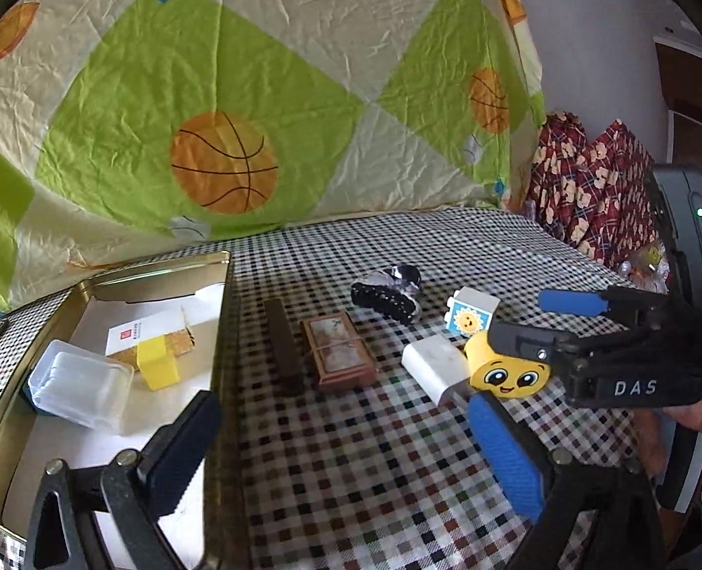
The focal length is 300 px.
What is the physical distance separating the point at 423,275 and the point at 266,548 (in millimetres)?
310

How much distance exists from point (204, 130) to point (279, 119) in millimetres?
108

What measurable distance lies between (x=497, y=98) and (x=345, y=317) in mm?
617

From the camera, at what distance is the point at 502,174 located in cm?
60.3

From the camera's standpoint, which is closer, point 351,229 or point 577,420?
point 577,420

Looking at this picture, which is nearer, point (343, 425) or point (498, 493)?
point (498, 493)

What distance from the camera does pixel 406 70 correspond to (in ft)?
1.383

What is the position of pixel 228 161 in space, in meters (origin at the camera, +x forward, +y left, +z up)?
(0.373, 0.171, 0.178)

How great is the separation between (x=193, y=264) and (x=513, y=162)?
0.753 metres

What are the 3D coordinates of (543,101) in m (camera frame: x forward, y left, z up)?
(0.556, -0.505, 0.494)

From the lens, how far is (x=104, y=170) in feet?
0.942

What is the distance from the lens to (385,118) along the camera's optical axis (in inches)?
17.73

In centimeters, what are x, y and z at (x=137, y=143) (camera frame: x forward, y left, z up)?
(29.5, 28.5, 20.0)

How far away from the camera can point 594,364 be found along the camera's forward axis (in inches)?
3.57

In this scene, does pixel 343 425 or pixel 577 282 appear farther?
pixel 577 282

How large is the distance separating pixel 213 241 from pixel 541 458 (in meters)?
0.483

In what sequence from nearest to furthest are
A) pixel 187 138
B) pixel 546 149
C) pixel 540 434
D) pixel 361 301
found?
1. pixel 540 434
2. pixel 361 301
3. pixel 187 138
4. pixel 546 149

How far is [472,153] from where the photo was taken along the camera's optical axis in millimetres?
558

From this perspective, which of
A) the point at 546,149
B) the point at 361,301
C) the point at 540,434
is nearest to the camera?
the point at 540,434

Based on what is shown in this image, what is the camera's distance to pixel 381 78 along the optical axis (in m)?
0.413

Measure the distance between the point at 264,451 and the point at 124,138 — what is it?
41.5cm

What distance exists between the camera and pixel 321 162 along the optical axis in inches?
17.33

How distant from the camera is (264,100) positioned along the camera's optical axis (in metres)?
0.356
